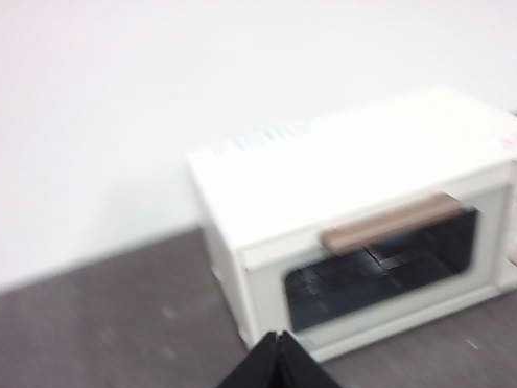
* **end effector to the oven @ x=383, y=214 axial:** 32.2cm
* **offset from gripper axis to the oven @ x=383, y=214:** 9.8cm right, 5.2cm down
